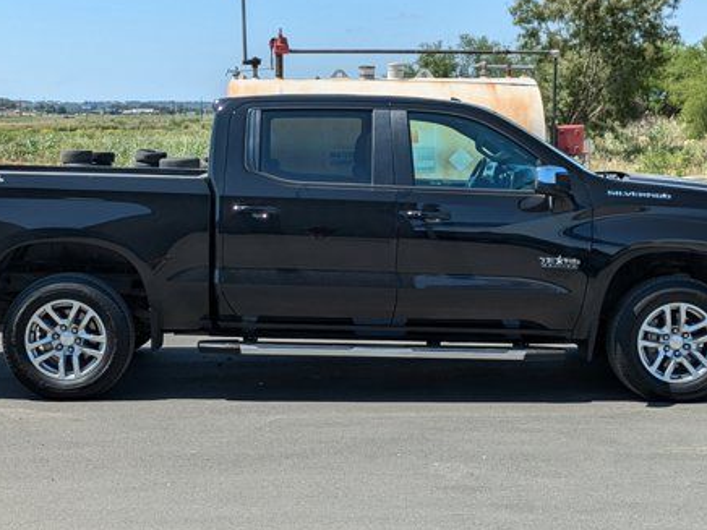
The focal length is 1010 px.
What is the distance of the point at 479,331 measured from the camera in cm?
656

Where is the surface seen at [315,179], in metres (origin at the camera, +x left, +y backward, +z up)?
(0.25, -6.53, 0.56)

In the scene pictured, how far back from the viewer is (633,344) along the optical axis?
6448 mm

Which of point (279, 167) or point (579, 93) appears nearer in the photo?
point (279, 167)

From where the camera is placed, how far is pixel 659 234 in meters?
6.43

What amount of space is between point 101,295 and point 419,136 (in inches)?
90.8

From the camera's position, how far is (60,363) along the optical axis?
6.43 meters

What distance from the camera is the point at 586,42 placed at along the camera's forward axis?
3160 centimetres

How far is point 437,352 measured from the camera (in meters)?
6.41

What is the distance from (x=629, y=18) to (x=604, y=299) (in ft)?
87.8

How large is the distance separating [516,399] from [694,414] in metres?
1.09

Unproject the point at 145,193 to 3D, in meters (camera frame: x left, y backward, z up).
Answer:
(1.35, -6.45, 0.46)

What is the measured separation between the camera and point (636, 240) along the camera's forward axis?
6438 mm

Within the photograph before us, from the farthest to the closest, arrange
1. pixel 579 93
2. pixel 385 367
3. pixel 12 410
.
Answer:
1. pixel 579 93
2. pixel 385 367
3. pixel 12 410

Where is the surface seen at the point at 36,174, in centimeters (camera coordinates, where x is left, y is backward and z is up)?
(211, -660, 60)

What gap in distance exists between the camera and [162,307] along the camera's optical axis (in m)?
6.53

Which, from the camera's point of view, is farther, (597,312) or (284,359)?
(284,359)

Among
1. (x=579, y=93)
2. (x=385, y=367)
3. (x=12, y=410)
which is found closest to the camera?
(x=12, y=410)

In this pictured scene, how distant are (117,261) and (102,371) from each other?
30.2 inches

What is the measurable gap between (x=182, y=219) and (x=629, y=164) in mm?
23012

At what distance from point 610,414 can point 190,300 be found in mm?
2742

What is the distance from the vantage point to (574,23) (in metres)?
31.5
